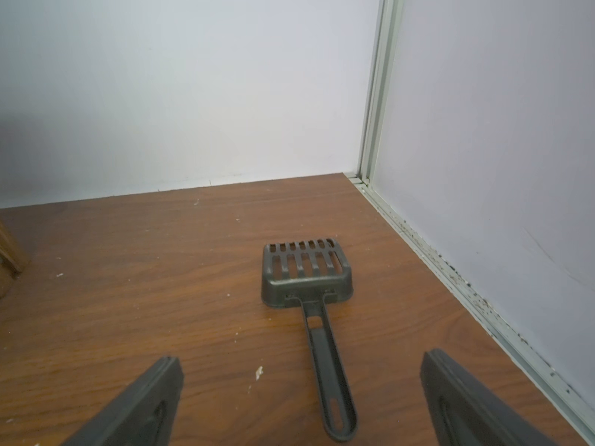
**Question:** From fingertips to the black slotted scoop, what's the distance (mm)?
**Answer:** 169mm

